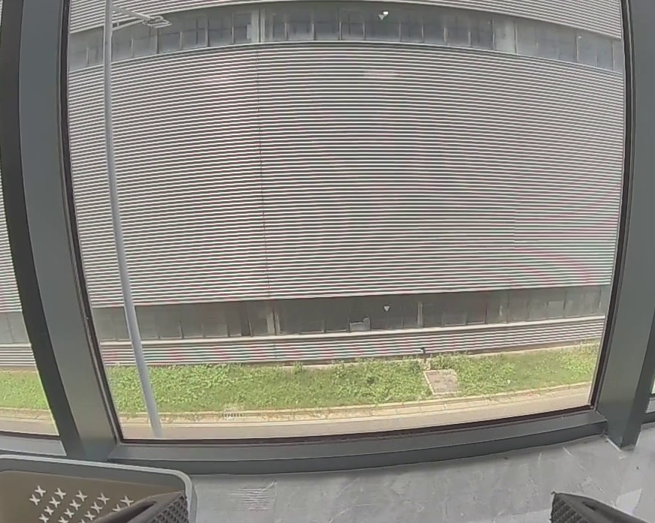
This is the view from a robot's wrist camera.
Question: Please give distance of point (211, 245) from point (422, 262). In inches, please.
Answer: 19.5

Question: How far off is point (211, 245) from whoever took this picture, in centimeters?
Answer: 88.9

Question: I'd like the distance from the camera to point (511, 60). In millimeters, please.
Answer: 820

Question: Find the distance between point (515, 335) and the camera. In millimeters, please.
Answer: 954

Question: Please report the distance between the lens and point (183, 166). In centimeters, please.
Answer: 85.3

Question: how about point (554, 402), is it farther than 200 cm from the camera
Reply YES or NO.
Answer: NO

